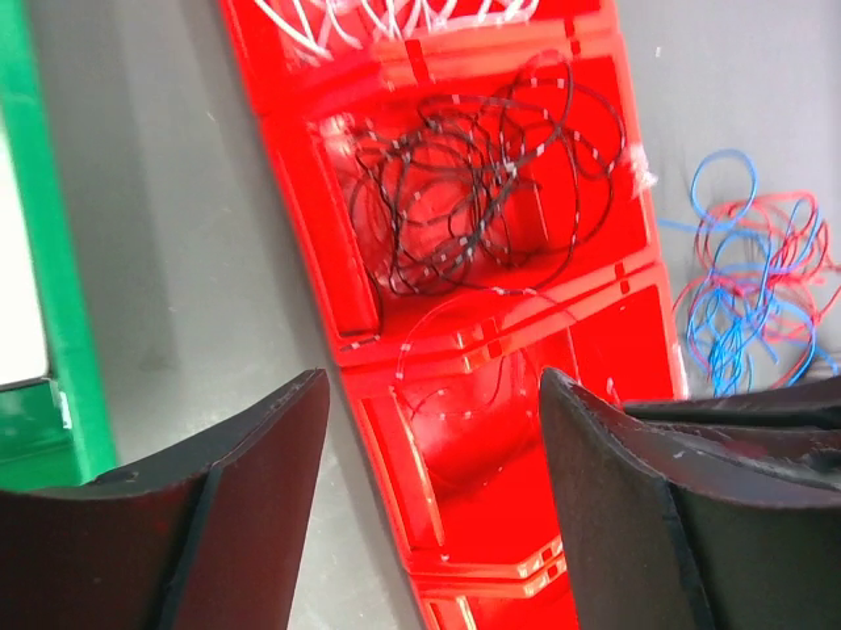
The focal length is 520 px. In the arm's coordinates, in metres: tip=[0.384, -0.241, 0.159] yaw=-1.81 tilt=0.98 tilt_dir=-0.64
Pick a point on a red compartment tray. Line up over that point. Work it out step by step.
Red compartment tray: at (451, 432)
Spot straight below the gripper: (304, 352)
Gap right in the picture ≈ 0.091 m
Gap up in the picture ≈ -0.053 m
Picture right, in the arm's axes = (cos(yaw), sin(yaw)) = (cos(-1.81), sin(-1.81)) = (-0.237, -0.972)
Picture up, in the arm's axes = (-sin(yaw), cos(yaw)) = (0.972, -0.237)
Move = gap right × picture right + gap up × picture up = 0.091 × (-0.237, -0.972) + (-0.053) × (0.972, -0.237) = (-0.073, -0.076) m
Goal = tip + move = (0.384, -0.241) + (-0.073, -0.076) = (0.311, -0.317) m
Length of the move = √((-0.073)² + (-0.076)²) = 0.105 m
Lined up already (within 0.02 m)? 0.105 ≥ 0.02, so no
